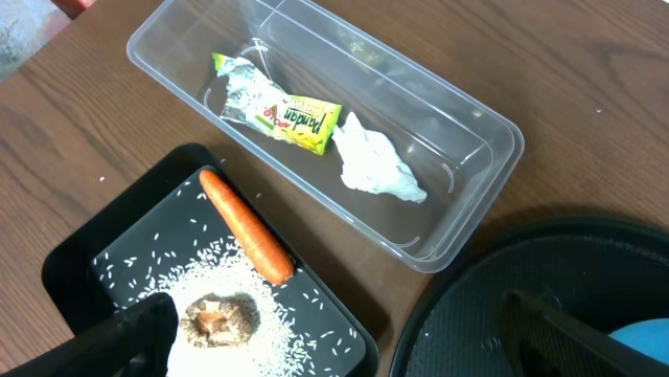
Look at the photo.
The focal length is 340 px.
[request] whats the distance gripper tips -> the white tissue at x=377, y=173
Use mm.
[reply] 231 mm
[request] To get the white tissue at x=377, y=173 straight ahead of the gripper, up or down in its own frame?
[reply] down
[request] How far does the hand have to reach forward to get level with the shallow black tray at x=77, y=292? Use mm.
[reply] 176 mm
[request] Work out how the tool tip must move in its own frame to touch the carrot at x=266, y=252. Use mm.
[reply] left by 65 mm, down by 118 mm, forward by 184 mm
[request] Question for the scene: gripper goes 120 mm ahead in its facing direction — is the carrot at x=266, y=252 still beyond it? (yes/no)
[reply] yes
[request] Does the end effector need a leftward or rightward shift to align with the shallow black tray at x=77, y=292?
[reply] left
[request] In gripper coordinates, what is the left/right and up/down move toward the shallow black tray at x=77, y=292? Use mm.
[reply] left by 250 mm, down by 161 mm
